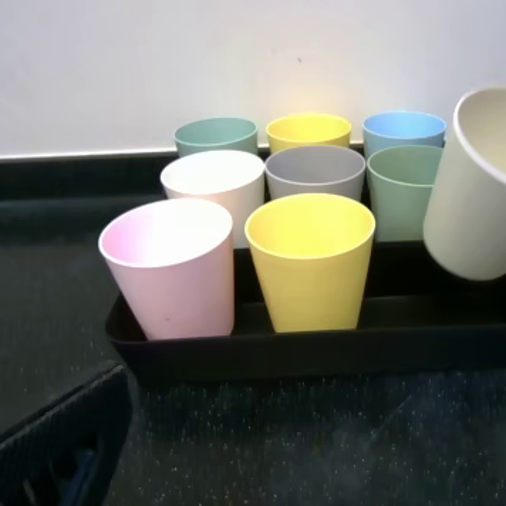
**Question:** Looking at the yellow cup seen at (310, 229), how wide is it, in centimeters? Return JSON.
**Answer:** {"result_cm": 6.3}

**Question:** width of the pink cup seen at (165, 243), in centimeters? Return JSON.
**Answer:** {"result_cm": 6.6}

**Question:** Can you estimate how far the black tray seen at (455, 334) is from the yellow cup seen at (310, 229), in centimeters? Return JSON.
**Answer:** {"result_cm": 11.1}

